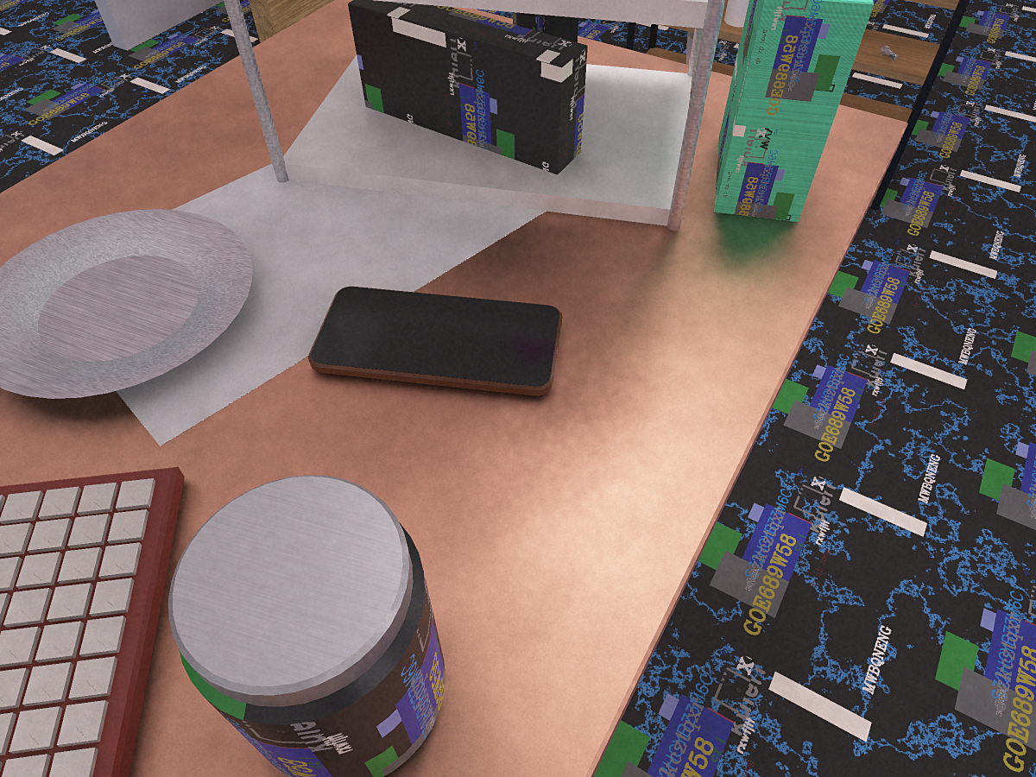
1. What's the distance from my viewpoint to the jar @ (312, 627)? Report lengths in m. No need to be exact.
around 0.24 metres
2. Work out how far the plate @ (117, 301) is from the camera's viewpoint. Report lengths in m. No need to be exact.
around 0.50 metres
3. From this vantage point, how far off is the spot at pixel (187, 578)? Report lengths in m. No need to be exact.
around 0.25 metres
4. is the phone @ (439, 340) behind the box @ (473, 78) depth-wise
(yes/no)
no
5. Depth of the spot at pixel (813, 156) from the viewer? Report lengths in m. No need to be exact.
around 0.51 metres
